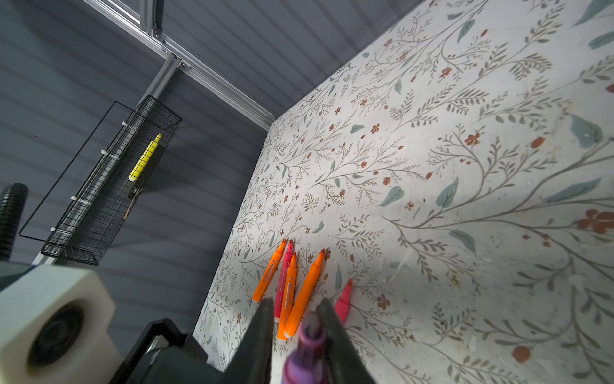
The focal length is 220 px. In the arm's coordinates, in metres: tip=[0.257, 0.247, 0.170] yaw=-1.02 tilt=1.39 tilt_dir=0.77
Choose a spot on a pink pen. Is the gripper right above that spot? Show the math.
Pink pen: pixel (288, 252)
Where the gripper would land: (452, 359)
Error right in the image ≈ -0.186 m
Error up in the image ≈ 0.169 m
Image right, in the arm's axes = (cos(yaw), sin(yaw)) = (cos(-1.02), sin(-1.02)) = (0.523, -0.852)
Image up, in the arm's axes = (-sin(yaw), cos(yaw)) = (0.852, 0.523)
Move = error right × image right + error up × image up = -0.186 × (0.523, -0.852) + 0.169 × (0.852, 0.523) = (0.047, 0.247) m
Target = tip + move = (0.257, 0.247) + (0.047, 0.247) = (0.304, 0.494) m
Distance to move = √(0.047² + 0.247²) = 0.251 m
Lined up (within 0.02 m)? 0.251 ≥ 0.02, so no
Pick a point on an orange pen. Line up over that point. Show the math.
Orange pen: pixel (263, 284)
Where the gripper would land: (452, 359)
Error right in the image ≈ -0.264 m
Error up in the image ≈ 0.143 m
Image right, in the arm's axes = (cos(yaw), sin(yaw)) = (cos(-1.02), sin(-1.02)) = (0.523, -0.852)
Image up, in the arm's axes = (-sin(yaw), cos(yaw)) = (0.852, 0.523)
Move = error right × image right + error up × image up = -0.264 × (0.523, -0.852) + 0.143 × (0.852, 0.523) = (-0.016, 0.300) m
Target = tip + move = (0.257, 0.247) + (-0.016, 0.300) = (0.241, 0.547) m
Distance to move = √((-0.016)² + 0.300²) = 0.300 m
Already lined up (within 0.02 m)? 0.300 ≥ 0.02, so no
